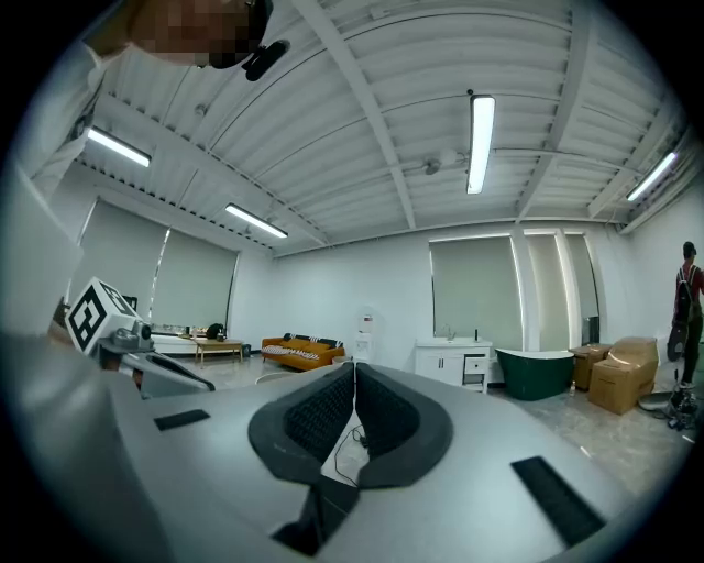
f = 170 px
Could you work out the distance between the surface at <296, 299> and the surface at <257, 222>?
Around 2.08 meters.
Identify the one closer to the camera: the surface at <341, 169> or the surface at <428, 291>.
The surface at <341, 169> is closer to the camera.
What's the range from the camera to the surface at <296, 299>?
It's 3.94 meters away.
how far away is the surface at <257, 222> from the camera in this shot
About 2.41 meters from the camera.
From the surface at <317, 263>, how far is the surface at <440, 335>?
Approximately 3.02 meters.
